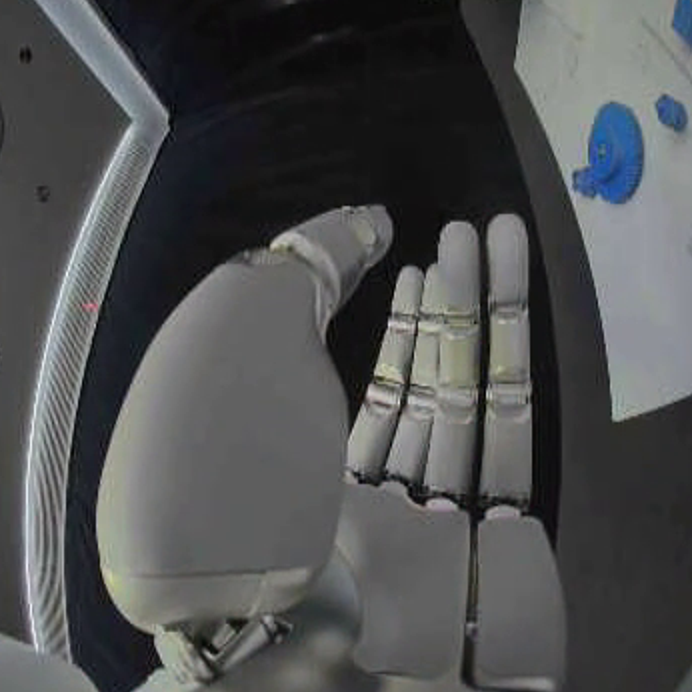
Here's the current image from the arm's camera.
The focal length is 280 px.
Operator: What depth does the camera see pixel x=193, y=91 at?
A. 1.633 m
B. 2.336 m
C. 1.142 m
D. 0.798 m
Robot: C
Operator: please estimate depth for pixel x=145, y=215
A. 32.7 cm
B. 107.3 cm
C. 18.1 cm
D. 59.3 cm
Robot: B
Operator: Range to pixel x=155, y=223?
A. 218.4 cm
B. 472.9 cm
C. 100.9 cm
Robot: C
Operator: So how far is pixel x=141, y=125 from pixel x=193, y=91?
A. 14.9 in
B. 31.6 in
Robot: A
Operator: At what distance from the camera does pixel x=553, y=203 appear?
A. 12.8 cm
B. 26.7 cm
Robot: B
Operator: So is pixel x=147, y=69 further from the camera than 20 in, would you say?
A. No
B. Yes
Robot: B
